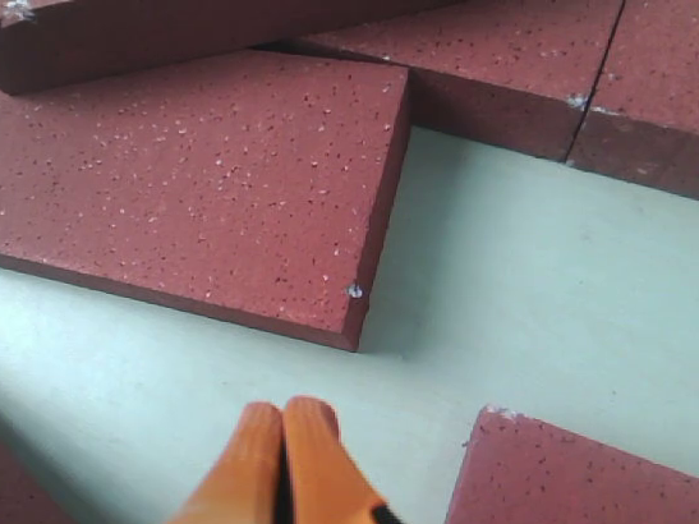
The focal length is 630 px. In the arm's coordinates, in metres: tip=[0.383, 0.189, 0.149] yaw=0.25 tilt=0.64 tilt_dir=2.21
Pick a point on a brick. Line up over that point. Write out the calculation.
Brick: at (566, 523)
Spot straight below the gripper: (382, 436)
Offset right in the image ≈ 0.066 m
Offset up in the image ≈ -0.026 m
Image right, in the arm's axes = (cos(yaw), sin(yaw)) = (cos(0.25), sin(0.25)) = (0.969, 0.247)
Image up, in the arm's axes = (-sin(yaw), cos(yaw)) = (-0.247, 0.969)
Move = offset right · image right + offset up · image up = 0.066 · (0.969, 0.247) + (-0.026) · (-0.247, 0.969) = (0.070, -0.009) m
New position = tip + move = (0.383, 0.189) + (0.070, -0.009) = (0.453, 0.180) m
Length of the move = √(0.070² + (-0.009)²) = 0.071 m
Already lined up (within 0.02 m)? 0.071 ≥ 0.02, so no
